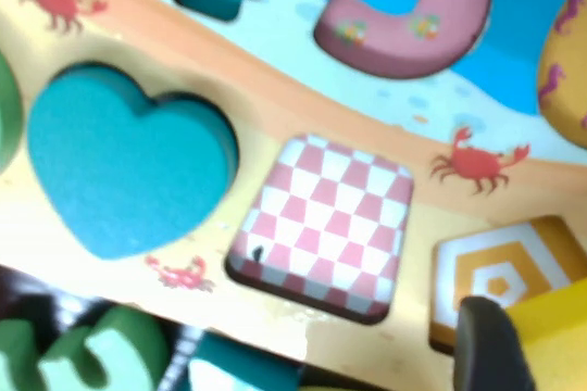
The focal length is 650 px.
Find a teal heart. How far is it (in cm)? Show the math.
Pixel: (124, 160)
Endpoints: (69, 70), (189, 230)
Apparent size = sqrt((189 - 69)^2 + (230 - 70)^2) = 200 px
True size: about 3.0 cm
Distance = focal length * true size / apparent size = 650 * 3.0 / 200 = 9.8 cm
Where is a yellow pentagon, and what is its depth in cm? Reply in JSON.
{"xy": [585, 343], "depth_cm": 9.6}
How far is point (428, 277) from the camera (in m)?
0.116
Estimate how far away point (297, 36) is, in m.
0.098
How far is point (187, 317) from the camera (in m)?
0.121
